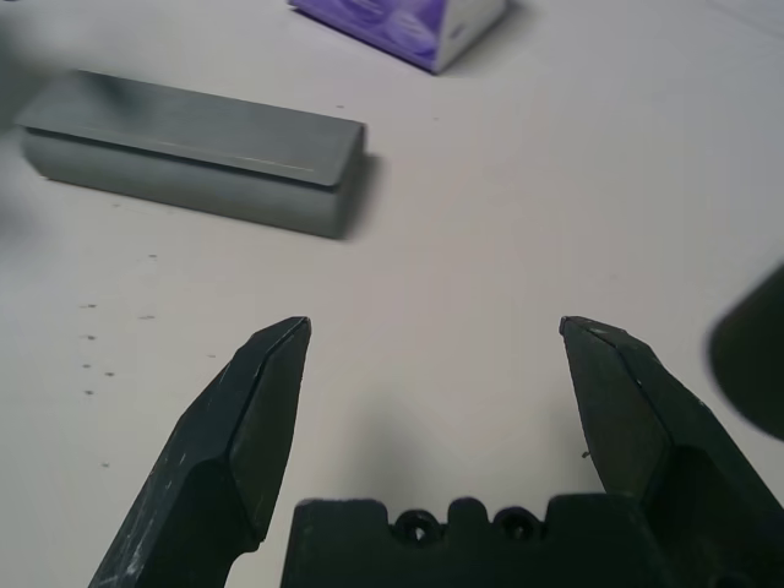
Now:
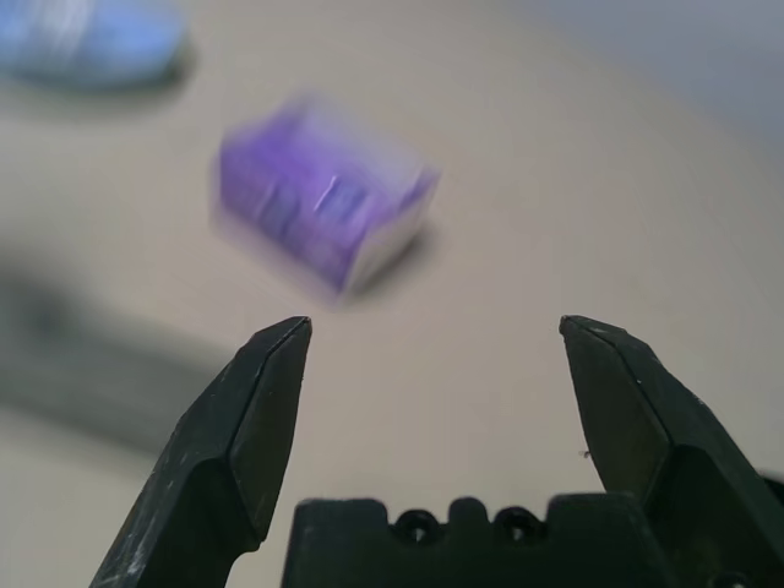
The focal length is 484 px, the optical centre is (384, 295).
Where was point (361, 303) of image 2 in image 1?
[458, 68]
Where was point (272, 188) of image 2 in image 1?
out of view
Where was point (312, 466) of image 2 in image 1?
[423, 216]
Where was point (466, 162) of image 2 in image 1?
out of view
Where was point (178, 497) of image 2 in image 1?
on the gripper
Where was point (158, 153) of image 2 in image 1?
out of view
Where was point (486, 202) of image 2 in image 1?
out of view
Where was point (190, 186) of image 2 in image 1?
out of view
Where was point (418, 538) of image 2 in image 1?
on the gripper
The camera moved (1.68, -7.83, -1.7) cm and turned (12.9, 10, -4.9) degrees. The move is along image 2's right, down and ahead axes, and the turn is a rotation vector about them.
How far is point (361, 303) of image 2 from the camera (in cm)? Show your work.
In image 1: (458, 68)
Lens distortion: small
Corrected for the turn = (458, 68) rotated by (-12.9, -10, 4.9) degrees = (384, 195)
Shift in y = 195 - 303 = -108 px
Pixels from centre = 195 - 295 = -100 px
Depth = (focal length * move down - pixels from centre * move ahead) / shift = (484 * (-7.83) - (-100) * (-1.7)) / (-108) = (-3789.72 - 170) / (-108) = -3959.72 / (-108) = 36.7 cm
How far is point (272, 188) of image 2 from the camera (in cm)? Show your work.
In image 1: out of view, so can't triangulate
Depth ~ 33.3 cm
